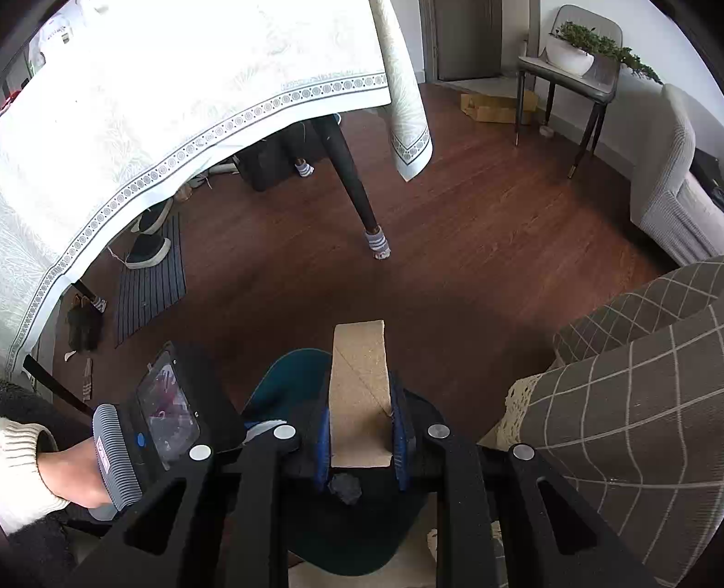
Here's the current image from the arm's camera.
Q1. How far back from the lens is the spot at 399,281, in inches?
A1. 27.4 inches

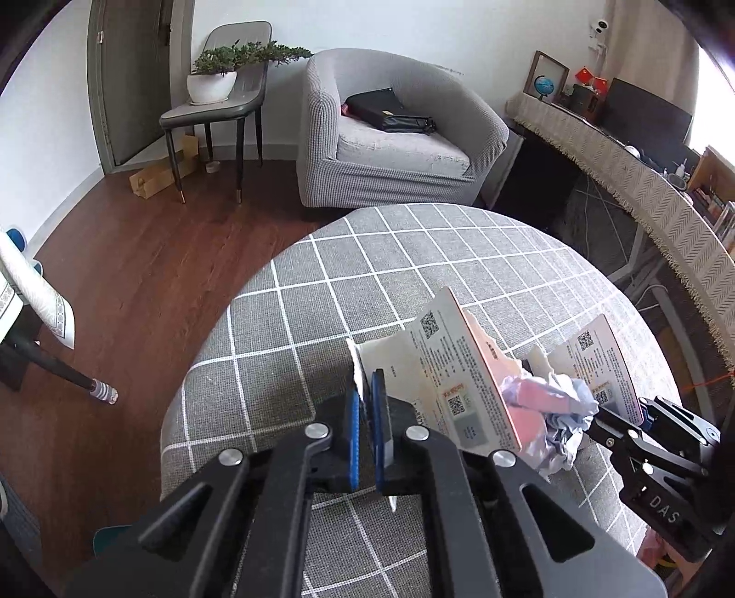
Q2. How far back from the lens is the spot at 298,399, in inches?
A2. 5.1 inches

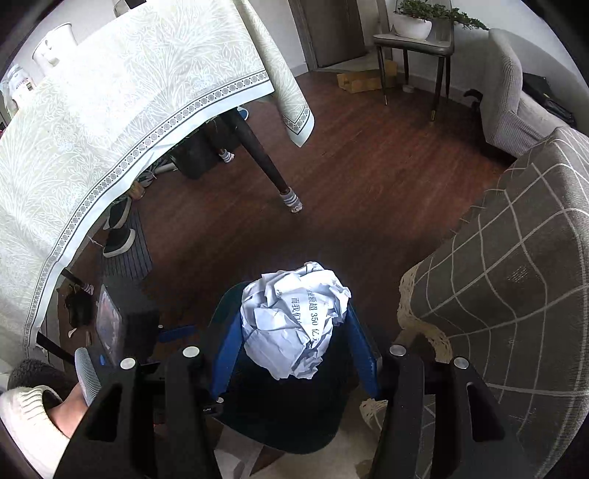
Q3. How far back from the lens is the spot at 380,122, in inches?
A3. 37.3 inches

